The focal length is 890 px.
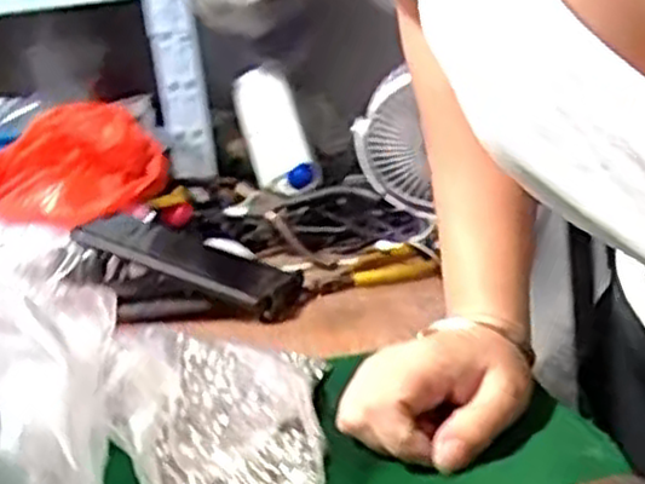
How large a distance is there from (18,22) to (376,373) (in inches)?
39.20

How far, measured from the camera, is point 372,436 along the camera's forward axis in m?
0.395

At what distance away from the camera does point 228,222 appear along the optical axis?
0.834m

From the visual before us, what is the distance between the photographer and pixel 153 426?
0.421 metres

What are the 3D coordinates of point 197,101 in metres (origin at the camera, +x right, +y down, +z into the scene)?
(-0.153, -0.173, 1.093)

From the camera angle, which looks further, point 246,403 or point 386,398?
point 246,403

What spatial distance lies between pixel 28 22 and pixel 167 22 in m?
0.290

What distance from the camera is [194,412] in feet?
1.417

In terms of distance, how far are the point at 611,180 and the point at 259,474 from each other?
0.198 m

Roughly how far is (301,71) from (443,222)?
840 millimetres

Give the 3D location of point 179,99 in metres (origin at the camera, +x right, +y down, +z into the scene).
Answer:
(-0.173, -0.172, 1.077)

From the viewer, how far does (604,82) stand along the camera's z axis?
10.49 inches

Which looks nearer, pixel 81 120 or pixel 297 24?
pixel 81 120

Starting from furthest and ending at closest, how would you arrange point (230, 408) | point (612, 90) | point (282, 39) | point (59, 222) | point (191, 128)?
1. point (282, 39)
2. point (191, 128)
3. point (59, 222)
4. point (230, 408)
5. point (612, 90)

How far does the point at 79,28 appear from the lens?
4.276 ft

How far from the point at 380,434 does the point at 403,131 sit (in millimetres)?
463

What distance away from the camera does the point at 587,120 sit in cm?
27.2

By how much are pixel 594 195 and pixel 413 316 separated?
0.343m

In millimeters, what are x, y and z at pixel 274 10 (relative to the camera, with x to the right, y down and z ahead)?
(-60, -288, 1106)

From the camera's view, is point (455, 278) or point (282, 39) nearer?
point (455, 278)

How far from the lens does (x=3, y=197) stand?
84.1 cm

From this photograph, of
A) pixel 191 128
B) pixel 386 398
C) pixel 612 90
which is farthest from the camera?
pixel 191 128

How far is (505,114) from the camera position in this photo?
0.310 meters
